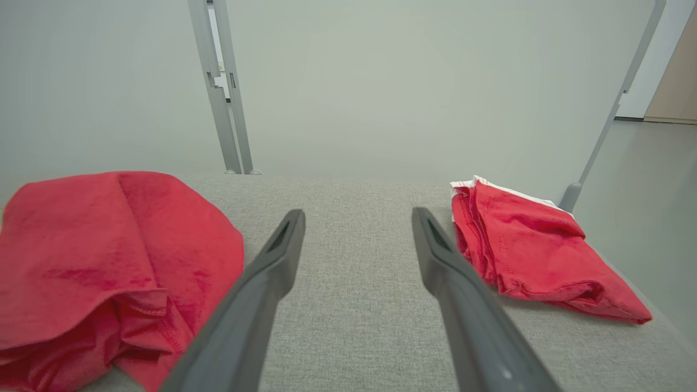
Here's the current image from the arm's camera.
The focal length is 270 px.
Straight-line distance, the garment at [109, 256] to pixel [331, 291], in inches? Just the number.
6.8
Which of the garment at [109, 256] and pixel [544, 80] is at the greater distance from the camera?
pixel [544, 80]
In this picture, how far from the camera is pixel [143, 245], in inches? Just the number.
7.8
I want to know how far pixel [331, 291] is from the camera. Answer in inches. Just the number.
9.8
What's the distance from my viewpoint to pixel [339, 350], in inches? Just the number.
8.1
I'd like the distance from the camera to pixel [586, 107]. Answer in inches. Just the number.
26.1
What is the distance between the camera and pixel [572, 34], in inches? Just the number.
23.1
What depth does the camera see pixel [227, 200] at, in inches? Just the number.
15.3
